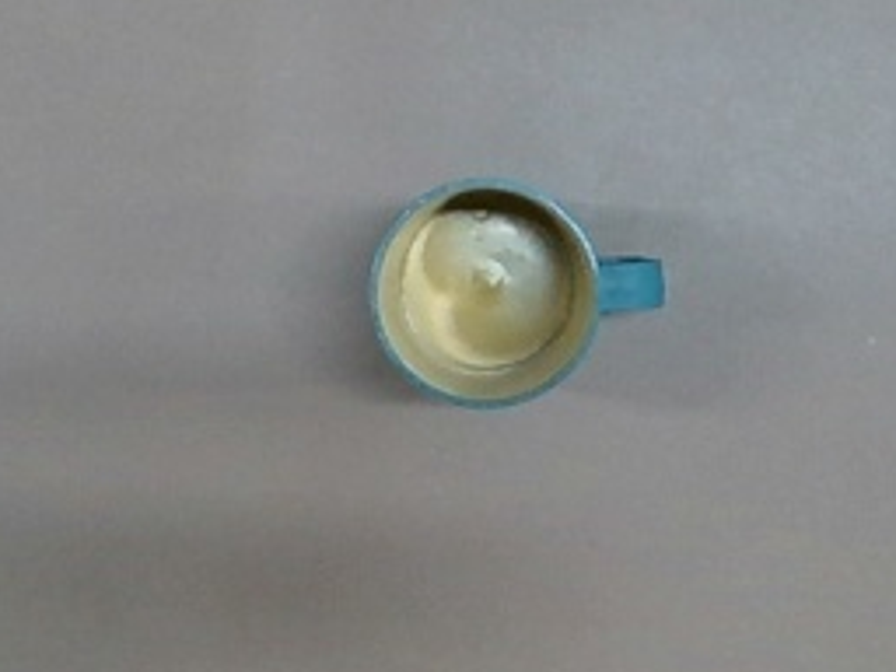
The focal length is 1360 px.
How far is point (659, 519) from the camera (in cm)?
58.2
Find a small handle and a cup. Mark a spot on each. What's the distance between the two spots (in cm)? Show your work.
Small handle: pixel (631, 285), depth ≈ 55.2 cm
Cup: pixel (491, 285), depth ≈ 56.0 cm
Gap in the image plane ≈ 5.7 cm
Depth gap = 56.0 - 55.2 = 0.8 cm
Total distance = √(gap in the image plane² + depth gap²) = √(5.7² + 0.8²) = 5.8 cm
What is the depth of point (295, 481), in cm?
58.4
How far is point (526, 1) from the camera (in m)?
0.57
